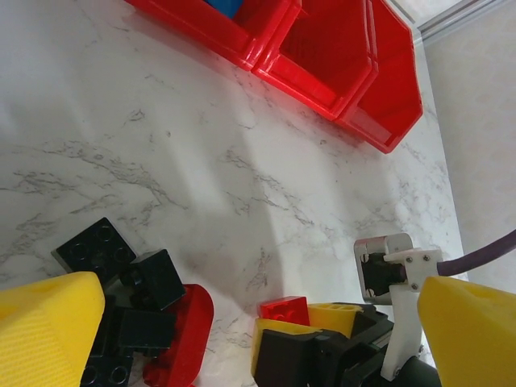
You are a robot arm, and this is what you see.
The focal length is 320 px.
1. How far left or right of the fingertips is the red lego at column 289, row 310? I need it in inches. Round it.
right: 1
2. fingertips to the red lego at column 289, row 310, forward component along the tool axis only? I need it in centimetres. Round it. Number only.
11
